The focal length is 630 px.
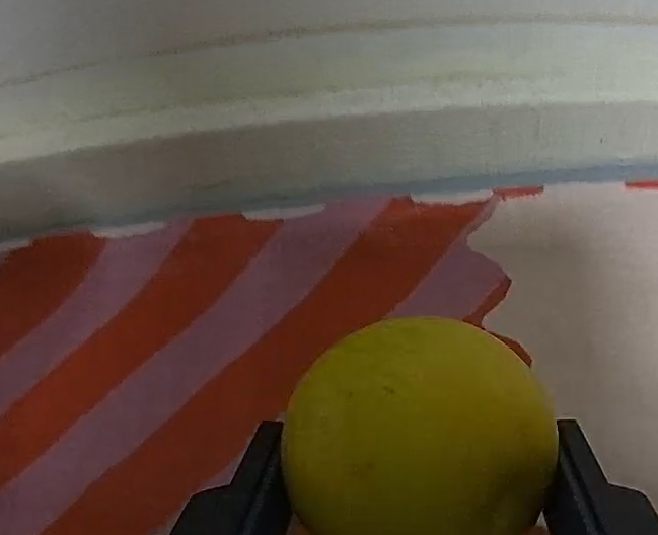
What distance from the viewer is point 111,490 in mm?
148

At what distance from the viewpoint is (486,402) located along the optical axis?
0.291ft

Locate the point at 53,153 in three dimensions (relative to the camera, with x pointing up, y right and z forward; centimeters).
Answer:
(3.6, -8.9, 18.5)

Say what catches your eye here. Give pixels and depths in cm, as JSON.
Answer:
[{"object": "yellow-green fruit", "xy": [419, 451], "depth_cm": 8.7}]

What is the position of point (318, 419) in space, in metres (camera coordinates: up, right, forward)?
(-0.024, -0.002, 0.096)

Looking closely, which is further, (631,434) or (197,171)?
(197,171)

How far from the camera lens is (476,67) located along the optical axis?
17.3 cm

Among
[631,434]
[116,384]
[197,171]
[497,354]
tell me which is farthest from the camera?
[197,171]

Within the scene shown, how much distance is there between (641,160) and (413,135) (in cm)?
7.6

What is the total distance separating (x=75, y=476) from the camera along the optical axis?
15.1cm

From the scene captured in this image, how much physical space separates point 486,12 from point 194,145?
9.5 centimetres

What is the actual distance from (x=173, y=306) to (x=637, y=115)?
0.501ft

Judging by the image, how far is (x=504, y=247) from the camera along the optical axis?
18.0 centimetres

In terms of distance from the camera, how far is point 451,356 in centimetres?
9.4

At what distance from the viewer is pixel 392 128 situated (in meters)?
0.179

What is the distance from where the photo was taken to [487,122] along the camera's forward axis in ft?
0.580

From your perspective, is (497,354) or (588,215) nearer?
(497,354)

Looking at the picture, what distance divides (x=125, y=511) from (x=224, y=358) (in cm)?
5.1
